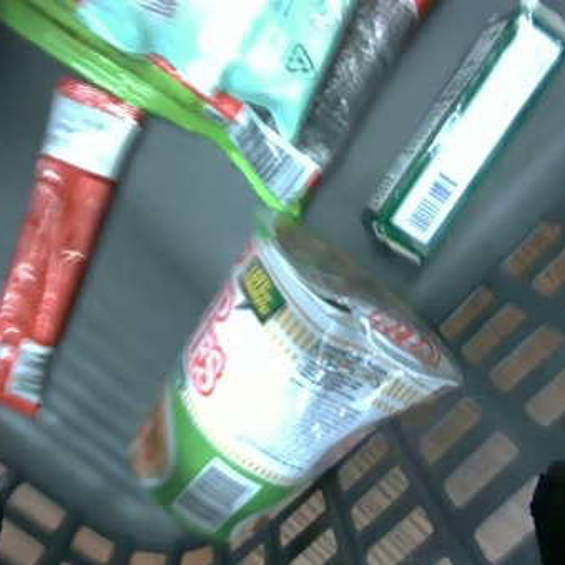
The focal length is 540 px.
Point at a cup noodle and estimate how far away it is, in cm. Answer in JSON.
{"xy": [294, 391], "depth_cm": 16.2}
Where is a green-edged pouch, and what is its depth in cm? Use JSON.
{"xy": [186, 60], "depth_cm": 17.6}
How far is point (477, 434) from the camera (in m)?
0.170
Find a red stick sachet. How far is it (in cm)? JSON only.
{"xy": [50, 241], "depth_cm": 22.0}
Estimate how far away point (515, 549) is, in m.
0.134
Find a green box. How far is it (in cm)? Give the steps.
Location: (467, 128)
Opposite edges: (434, 105), (499, 149)
Size in pixels = sqrt((499 - 434)^2 + (149 - 105)^2) = 78 px
True size: about 2.9 cm
Distance from the camera = focal length * true size / size in pixels = 540 * 2.9 / 78 = 20.1 cm
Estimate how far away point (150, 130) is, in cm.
22.0
